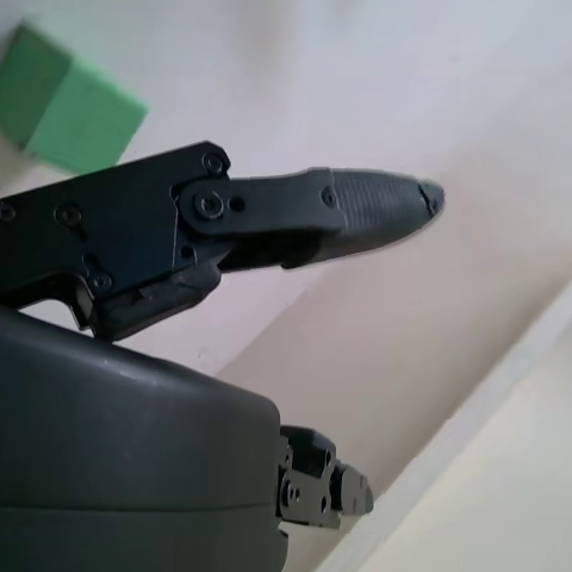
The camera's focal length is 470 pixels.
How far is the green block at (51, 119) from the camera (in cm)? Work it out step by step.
Actual size ≈ 4.4 cm
Endpoints: (30, 151), (88, 65)
Size in pixels = √((88 − 30)² + (151 − 65)²) = 104 px
Distance = focal length × actual size / size in pixels = 470 × 4.4 / 104 = 19.9 cm
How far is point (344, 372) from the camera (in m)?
0.67
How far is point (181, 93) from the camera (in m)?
0.30
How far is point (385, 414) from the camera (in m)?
0.65
